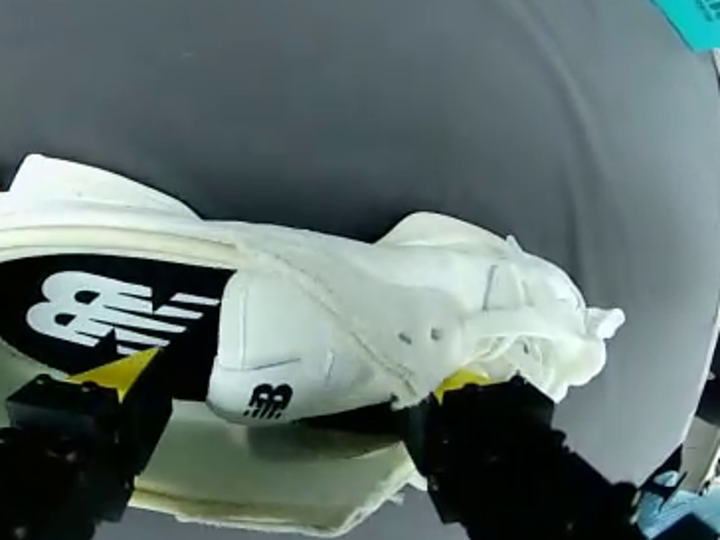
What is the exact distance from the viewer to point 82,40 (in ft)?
0.399

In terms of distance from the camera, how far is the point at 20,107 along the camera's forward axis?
115 mm

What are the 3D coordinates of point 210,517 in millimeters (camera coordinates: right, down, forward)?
(-35, 67, 91)

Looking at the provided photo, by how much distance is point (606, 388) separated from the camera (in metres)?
0.341

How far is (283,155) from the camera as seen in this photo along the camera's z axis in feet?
0.557

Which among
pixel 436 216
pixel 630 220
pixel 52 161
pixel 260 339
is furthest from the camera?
pixel 630 220

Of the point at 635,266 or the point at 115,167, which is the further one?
the point at 635,266

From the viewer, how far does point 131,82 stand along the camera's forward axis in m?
0.135

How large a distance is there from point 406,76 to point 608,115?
20.7cm

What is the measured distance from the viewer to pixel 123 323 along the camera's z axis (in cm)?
11.3

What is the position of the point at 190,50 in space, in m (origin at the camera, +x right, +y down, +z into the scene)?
(-0.068, -0.090, 0.144)

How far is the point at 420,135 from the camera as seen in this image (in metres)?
0.199

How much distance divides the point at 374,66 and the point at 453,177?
7.0cm

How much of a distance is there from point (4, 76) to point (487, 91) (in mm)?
246

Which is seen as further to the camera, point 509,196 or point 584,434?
point 584,434

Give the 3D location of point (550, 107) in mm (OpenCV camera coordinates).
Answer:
(133, -101, 244)

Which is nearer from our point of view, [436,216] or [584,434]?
[436,216]

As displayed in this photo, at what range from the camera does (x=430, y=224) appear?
19.3 centimetres

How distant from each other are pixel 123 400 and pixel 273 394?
0.125ft

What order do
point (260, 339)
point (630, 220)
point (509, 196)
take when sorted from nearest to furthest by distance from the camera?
point (260, 339) → point (509, 196) → point (630, 220)

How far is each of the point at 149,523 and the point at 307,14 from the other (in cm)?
26.9

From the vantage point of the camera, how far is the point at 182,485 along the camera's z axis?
0.329ft

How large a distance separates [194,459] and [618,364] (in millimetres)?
383
